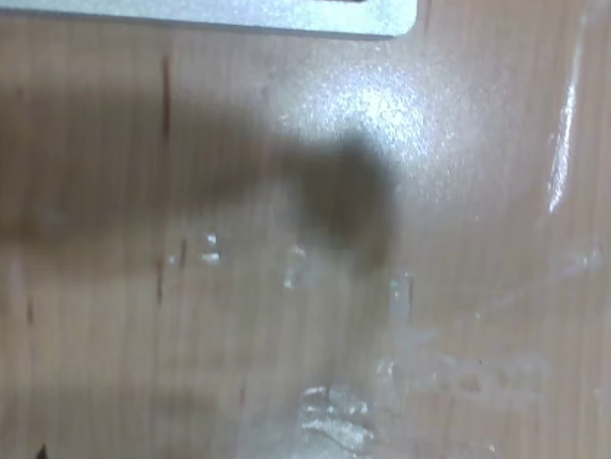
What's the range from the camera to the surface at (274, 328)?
The surface at (274, 328) lies at roughly 201 mm from the camera.
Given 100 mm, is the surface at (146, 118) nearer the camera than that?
no
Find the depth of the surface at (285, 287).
The surface at (285, 287) lies at roughly 200 mm from the camera.
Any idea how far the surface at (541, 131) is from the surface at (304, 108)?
The distance from the surface at (541, 131) to the surface at (304, 108) is 56 mm.
